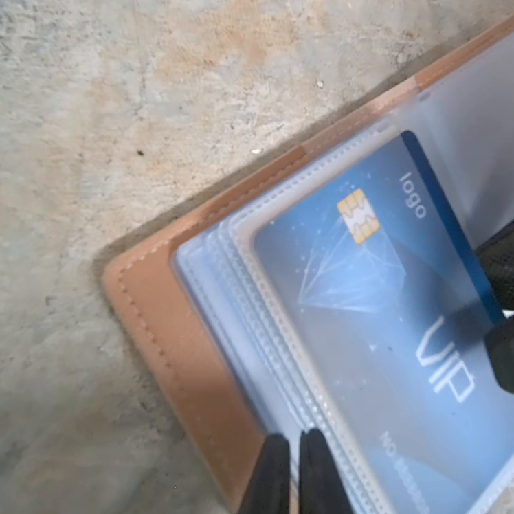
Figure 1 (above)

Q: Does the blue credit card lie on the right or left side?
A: right
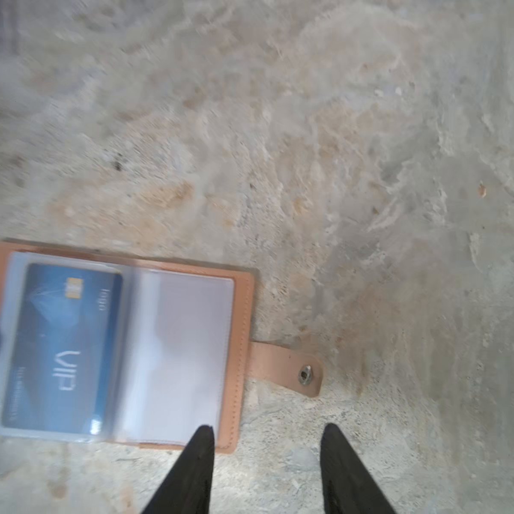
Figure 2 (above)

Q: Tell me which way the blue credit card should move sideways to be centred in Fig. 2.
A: right
